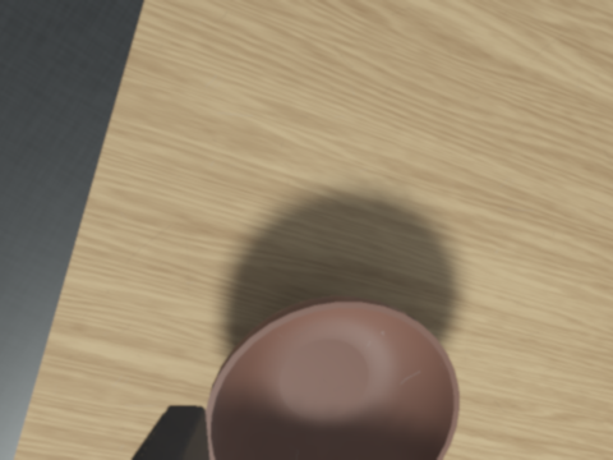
Is it a move to the right to line the TCP up with the bowl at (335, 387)?
(1) Yes (2) No
Answer: (2) No
What distance along the pointing axis separates the jaws from the bowl?
(1) 21.7 cm (2) 40.8 cm (3) 11.5 cm
Answer: (1) 21.7 cm
From the tips of the fingers, how far forward along the approach axis is the spot at (165, 394)?
(1) 19.8 cm (2) 29.5 cm
Answer: (1) 19.8 cm
Based on this wrist cam shot, is the spot at (390, 345) left of where the TCP is now?
(1) Yes (2) No
Answer: (1) Yes
Relative to my fingertips, how far to the side is the spot at (165, 394)?
(1) left by 13.0 cm (2) right by 13.0 cm
Answer: (1) left by 13.0 cm
Figure out whether the spot at (612, 447) lies left or right of the hand.
(1) right (2) left
Answer: (1) right
Checking: how far is the spot at (612, 447) from my camera right now?
(1) 384.1 cm (2) 43.8 cm (3) 186.3 cm (4) 90.4 cm
Answer: (2) 43.8 cm
